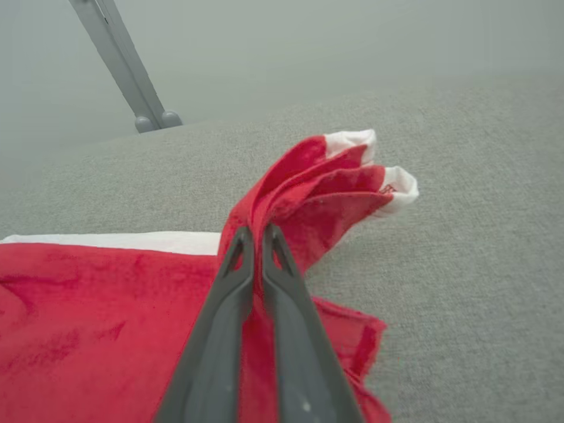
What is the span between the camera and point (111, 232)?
0.733 ft

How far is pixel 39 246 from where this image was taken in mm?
176

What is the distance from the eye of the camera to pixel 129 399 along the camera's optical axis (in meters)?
0.131

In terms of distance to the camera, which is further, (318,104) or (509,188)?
(318,104)

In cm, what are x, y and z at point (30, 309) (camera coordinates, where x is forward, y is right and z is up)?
(15.9, -15.5, -6.1)

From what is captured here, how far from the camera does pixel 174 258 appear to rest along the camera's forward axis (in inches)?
6.81

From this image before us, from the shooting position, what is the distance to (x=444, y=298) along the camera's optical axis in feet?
0.556

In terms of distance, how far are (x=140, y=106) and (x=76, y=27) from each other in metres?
0.179

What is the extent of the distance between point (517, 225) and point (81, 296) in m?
0.276

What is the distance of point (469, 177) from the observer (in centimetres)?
22.5

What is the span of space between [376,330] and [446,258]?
0.212ft

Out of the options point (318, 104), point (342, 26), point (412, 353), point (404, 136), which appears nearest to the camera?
point (412, 353)

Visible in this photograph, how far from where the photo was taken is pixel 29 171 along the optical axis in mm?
316

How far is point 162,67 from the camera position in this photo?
1.811 ft

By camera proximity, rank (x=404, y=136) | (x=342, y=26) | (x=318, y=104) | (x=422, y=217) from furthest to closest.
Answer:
(x=342, y=26) → (x=318, y=104) → (x=404, y=136) → (x=422, y=217)

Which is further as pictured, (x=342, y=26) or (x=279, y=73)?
(x=279, y=73)

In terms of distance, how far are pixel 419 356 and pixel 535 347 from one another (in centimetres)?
5.5

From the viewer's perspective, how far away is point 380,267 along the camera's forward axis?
0.604 feet

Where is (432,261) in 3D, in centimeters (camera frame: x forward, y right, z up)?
(18.4, 8.9, -3.0)

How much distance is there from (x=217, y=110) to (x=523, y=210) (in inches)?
22.28

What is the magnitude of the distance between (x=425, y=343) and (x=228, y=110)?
586 millimetres

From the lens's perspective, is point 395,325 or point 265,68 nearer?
point 395,325

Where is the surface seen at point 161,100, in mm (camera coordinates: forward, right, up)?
(604, -263, 244)
